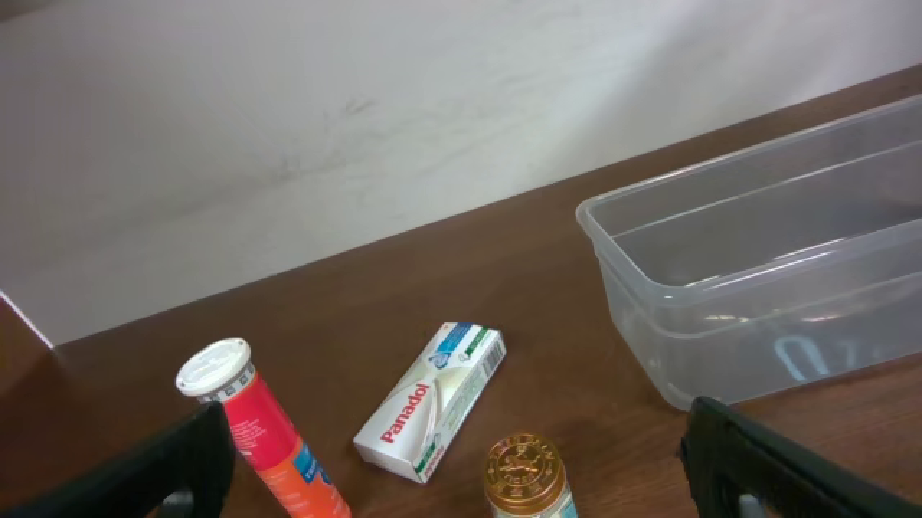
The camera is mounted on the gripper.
Q: How far across, left or right, is the small gold-capped jar from the jaws (cm)? Tell me briefly.
A: Something like 2.9 cm right.
Q: Say how far the tool tip is from the white Panadol box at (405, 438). Give it in cm. Tell me briefly.
A: 20.9 cm, roughly.
Q: am i left of the white cap
A: No.
